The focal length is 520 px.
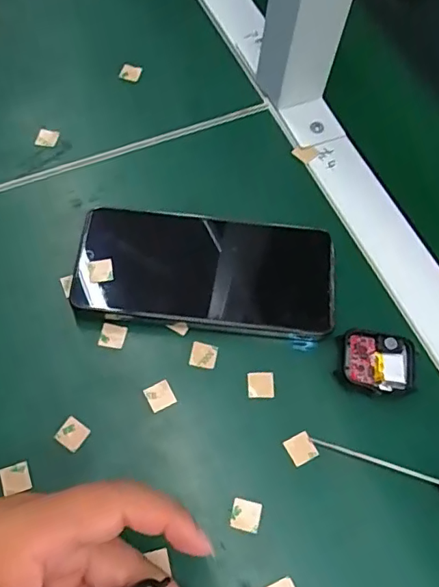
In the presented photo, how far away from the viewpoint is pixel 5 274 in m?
0.336

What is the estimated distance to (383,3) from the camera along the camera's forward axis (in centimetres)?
125.5

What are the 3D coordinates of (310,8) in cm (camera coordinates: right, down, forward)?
(5.6, -17.8, 33.8)

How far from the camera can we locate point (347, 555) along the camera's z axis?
0.268 m

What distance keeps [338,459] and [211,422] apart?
0.243 ft

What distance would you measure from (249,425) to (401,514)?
0.303 ft

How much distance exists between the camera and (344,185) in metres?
0.386

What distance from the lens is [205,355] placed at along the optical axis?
315 mm

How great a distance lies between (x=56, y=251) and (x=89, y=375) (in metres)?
0.090

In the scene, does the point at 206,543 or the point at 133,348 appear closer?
the point at 206,543

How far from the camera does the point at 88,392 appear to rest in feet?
0.990

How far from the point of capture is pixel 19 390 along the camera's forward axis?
0.301 metres

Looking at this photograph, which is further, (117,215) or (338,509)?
(117,215)

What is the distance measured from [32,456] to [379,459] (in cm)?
19.5

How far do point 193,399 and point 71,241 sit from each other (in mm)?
137

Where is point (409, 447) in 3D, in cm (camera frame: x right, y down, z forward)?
(10.7, 8.7, 29.2)

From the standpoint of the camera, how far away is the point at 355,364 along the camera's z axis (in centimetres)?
31.0

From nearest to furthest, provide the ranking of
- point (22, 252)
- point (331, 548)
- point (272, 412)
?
point (331, 548) → point (272, 412) → point (22, 252)

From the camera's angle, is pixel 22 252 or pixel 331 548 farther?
pixel 22 252

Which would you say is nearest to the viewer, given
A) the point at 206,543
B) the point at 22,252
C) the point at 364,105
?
the point at 206,543

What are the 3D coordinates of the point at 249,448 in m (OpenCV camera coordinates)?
(0.017, 0.089, 0.292)

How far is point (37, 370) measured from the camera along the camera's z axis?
1.012ft
